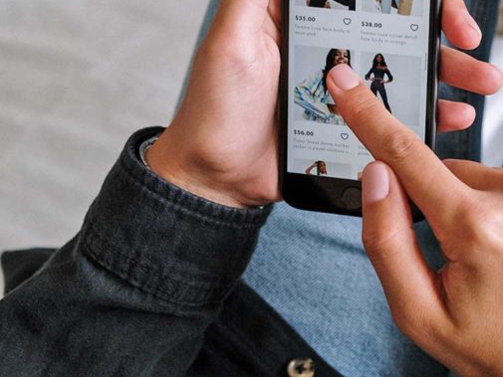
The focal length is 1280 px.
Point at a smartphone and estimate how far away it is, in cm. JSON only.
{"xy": [354, 26], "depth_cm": 56.4}
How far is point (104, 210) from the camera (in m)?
0.534
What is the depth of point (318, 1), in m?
0.564
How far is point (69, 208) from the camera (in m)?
0.737
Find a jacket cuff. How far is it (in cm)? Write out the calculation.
Position in the image: (167, 234)
Endpoints: (96, 198), (241, 272)
Apparent size = sqrt((241 - 96)^2 + (272 - 198)^2) = 163 px
Physical size: about 6.8 cm
Depth = focal length * physical size / apparent size = 1280 * 6.8 / 163 = 53.4 cm
